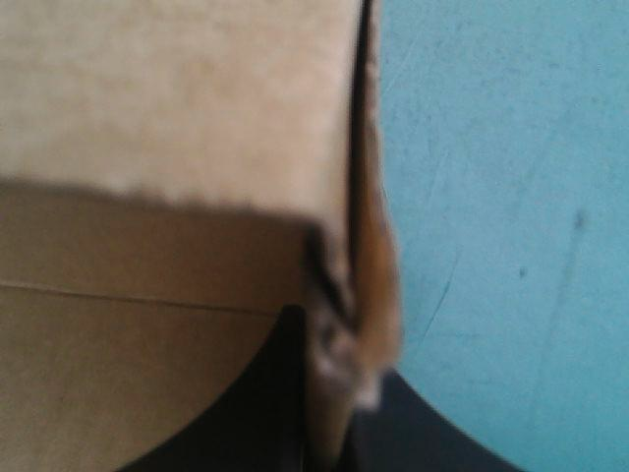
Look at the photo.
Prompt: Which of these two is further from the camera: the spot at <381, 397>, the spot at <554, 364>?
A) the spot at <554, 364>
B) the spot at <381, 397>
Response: A

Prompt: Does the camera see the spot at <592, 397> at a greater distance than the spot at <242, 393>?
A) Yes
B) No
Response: A

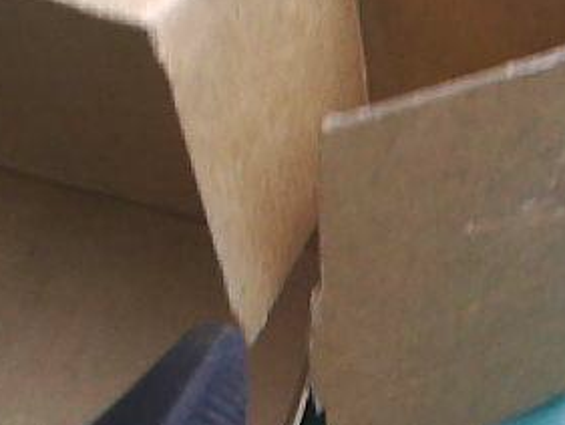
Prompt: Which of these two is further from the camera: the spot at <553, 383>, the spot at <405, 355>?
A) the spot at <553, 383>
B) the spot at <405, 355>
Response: A

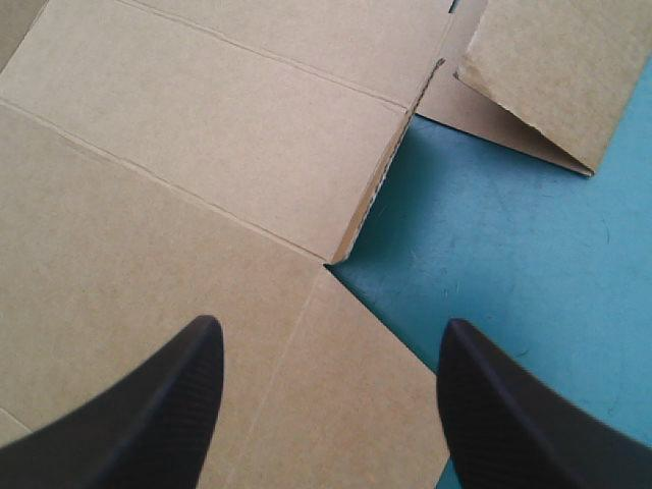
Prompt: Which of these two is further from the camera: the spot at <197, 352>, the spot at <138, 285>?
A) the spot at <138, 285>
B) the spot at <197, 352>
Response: A

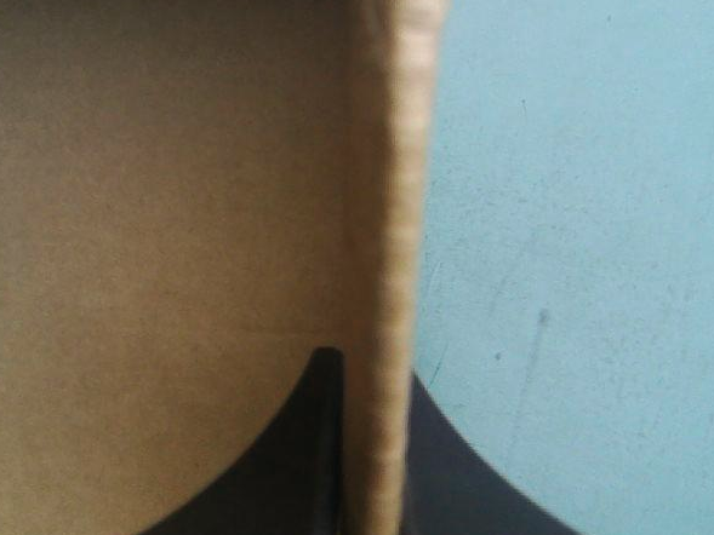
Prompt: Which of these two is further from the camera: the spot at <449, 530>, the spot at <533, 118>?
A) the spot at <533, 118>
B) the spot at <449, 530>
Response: A

